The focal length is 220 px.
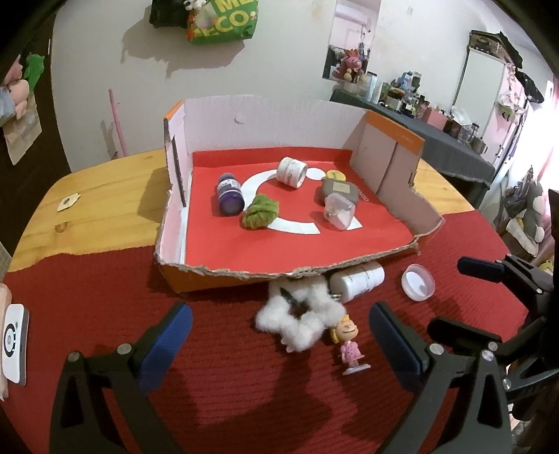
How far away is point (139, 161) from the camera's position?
1.027 feet

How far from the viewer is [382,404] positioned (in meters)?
0.115

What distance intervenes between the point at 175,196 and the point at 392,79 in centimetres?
161.4

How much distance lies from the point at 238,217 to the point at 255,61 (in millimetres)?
1153

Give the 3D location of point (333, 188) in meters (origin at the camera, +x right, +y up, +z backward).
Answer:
(0.067, 0.067, -0.256)

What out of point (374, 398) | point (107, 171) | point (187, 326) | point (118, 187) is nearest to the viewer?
point (187, 326)

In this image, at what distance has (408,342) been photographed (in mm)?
68

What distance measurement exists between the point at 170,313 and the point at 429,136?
3.413 feet

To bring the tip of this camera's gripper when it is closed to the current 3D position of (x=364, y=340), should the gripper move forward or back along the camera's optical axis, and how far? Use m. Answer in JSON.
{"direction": "forward", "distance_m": 0.022}

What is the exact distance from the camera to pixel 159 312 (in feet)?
0.487

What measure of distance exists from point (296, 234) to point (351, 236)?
0.062 meters

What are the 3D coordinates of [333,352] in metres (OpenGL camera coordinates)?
(0.041, -0.084, -0.145)

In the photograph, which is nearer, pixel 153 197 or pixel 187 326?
pixel 187 326

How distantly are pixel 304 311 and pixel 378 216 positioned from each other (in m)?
0.166

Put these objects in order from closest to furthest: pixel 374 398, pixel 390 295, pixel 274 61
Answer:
pixel 374 398 < pixel 390 295 < pixel 274 61

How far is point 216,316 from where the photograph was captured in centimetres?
15.5

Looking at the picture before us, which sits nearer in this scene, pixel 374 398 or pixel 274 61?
pixel 374 398

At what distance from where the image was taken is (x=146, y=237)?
0.201m

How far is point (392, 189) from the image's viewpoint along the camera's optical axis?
26.8 centimetres

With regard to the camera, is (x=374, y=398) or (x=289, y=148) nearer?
(x=374, y=398)

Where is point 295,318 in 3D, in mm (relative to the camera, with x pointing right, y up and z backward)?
(11, -56, -150)

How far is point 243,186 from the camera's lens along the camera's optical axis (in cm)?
26.8

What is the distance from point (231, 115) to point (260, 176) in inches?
3.84

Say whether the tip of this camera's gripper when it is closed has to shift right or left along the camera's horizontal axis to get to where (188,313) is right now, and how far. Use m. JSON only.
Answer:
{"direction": "left", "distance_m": 0.048}

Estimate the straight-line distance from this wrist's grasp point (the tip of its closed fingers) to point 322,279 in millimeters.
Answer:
51

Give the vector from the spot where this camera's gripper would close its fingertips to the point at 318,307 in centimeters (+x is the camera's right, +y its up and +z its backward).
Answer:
(2.9, -1.4, -2.2)

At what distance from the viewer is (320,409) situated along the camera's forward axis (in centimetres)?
11.4
